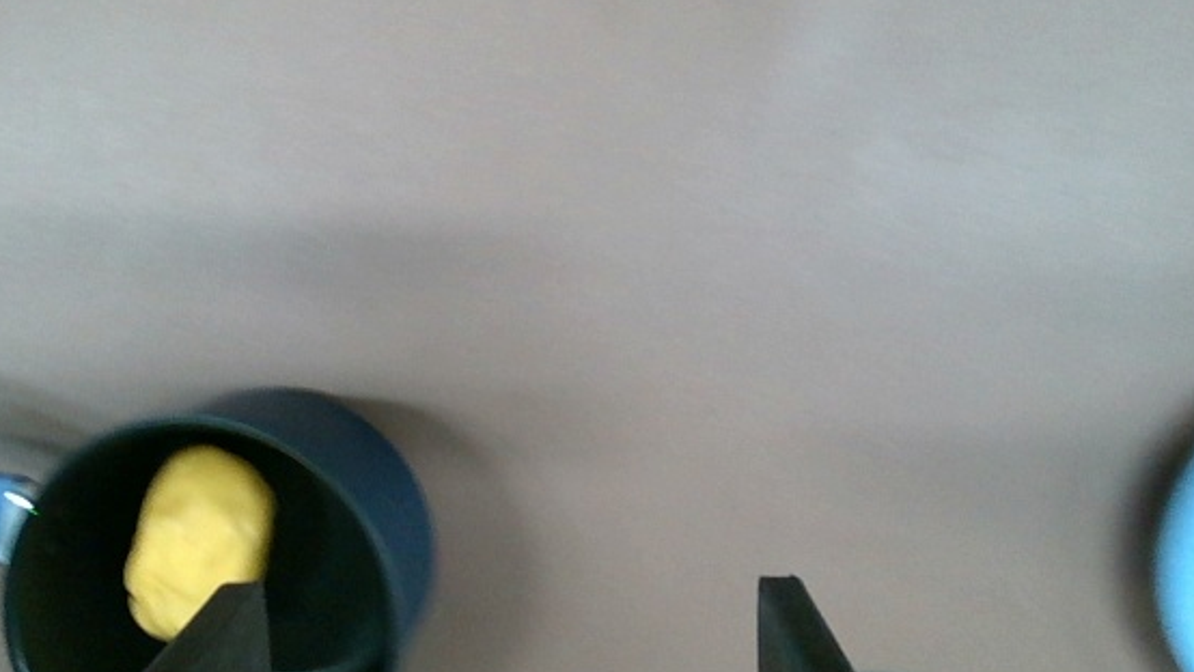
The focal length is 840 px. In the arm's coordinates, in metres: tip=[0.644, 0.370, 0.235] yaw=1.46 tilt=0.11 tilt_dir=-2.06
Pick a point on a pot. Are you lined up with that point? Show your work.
Pot: pixel (358, 513)
Going straight down, the gripper lands at: (591, 378)
Offset right in the picture ≈ -0.083 m
Offset up in the picture ≈ -0.037 m
Picture right, in the arm's axes = (cos(yaw), sin(yaw)) = (cos(1.46), sin(1.46)) = (0.111, 0.994)
Picture up, in the arm's axes = (-sin(yaw), cos(yaw)) = (-0.994, 0.111)
Move = offset right × picture right + offset up × picture up = -0.083 × (0.111, 0.994) + (-0.037) × (-0.994, 0.111) = (0.028, -0.087) m
New position = tip + move = (0.644, 0.370) + (0.028, -0.087) = (0.672, 0.283) m
Distance to move = √(0.028² + (-0.087)²) = 0.091 m
Lined up (within 0.02 m)? 0.091 ≥ 0.02, so no
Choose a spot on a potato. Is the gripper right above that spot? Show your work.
Potato: pixel (199, 539)
Going straight down, the gripper lands at: (591, 378)
Offset right in the picture ≈ -0.170 m
Offset up in the picture ≈ -0.063 m
Picture right, in the arm's axes = (cos(yaw), sin(yaw)) = (cos(1.46), sin(1.46)) = (0.111, 0.994)
Picture up, in the arm's axes = (-sin(yaw), cos(yaw)) = (-0.994, 0.111)
Move = offset right × picture right + offset up × picture up = -0.170 × (0.111, 0.994) + (-0.063) × (-0.994, 0.111) = (0.044, -0.176) m
New position = tip + move = (0.644, 0.370) + (0.044, -0.176) = (0.688, 0.194) m
Distance to move = √(0.044² + (-0.176)²) = 0.181 m
Lined up (within 0.02 m)? 0.181 ≥ 0.02, so no
